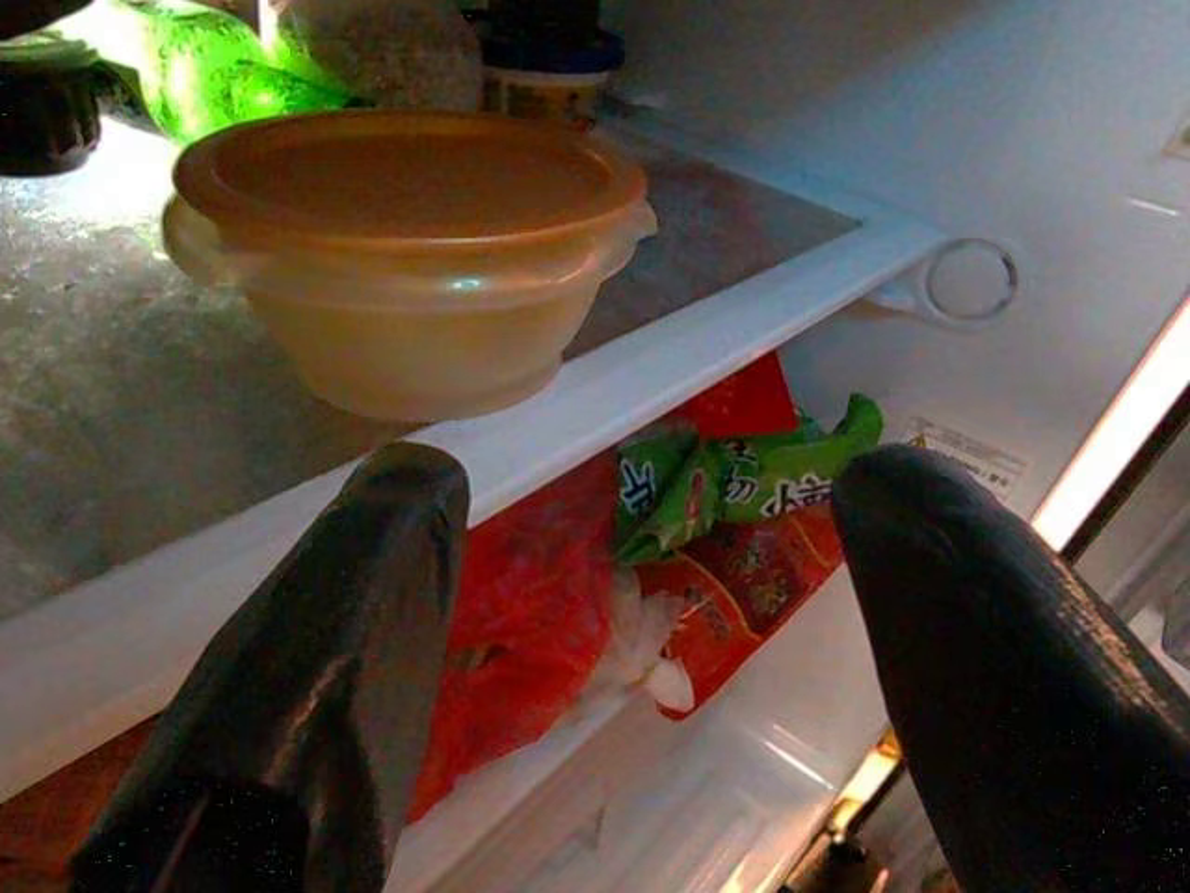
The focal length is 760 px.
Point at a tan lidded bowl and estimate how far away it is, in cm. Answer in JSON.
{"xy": [409, 253], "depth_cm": 17.5}
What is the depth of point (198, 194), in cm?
17.4
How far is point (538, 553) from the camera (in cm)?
33.2
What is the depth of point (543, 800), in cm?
40.3
